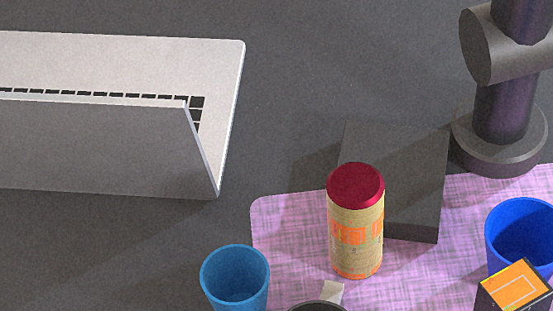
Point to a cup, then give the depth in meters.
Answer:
(526, 235), 0.974 meters

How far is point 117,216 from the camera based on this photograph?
1.058 metres

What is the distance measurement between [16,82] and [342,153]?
401mm

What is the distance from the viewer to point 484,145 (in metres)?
1.038

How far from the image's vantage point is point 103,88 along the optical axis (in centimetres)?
115.3

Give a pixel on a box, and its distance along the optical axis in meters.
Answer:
(403, 174), 1.027 meters

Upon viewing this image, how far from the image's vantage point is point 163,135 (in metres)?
0.925

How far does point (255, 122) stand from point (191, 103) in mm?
75

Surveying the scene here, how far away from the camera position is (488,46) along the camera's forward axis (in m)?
0.909

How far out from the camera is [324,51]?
1180 millimetres

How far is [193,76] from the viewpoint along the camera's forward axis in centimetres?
115.4

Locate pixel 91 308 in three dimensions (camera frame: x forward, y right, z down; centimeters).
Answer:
(99.4, -18.5, 15.2)

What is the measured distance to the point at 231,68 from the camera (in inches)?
45.59

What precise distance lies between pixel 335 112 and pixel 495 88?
0.211 m

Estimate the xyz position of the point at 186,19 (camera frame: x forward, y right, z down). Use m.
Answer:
(1.228, -0.110, -0.167)
